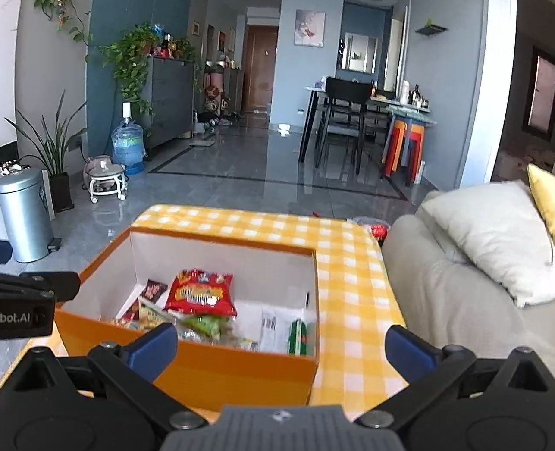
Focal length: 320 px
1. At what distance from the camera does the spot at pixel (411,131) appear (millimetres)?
Roughly 2535 mm
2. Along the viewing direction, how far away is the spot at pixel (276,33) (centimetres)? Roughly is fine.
Roughly 516 cm
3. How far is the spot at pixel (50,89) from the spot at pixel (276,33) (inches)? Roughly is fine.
Roughly 182 in
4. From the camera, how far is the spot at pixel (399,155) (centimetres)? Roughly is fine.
Roughly 266 cm
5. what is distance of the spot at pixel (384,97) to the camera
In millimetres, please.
Roughly 3065 mm
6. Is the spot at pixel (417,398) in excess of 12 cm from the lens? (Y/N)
N
